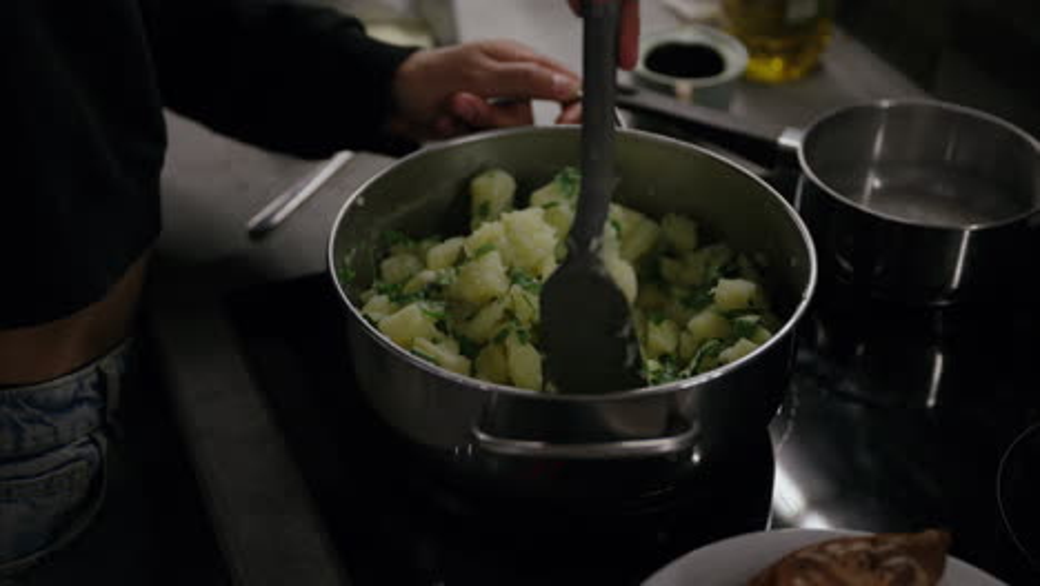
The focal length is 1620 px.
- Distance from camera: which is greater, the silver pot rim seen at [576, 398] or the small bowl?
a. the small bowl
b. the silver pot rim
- a
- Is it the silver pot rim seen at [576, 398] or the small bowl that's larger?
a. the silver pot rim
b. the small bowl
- a
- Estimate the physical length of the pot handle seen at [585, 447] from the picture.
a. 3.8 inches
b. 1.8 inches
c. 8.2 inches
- a
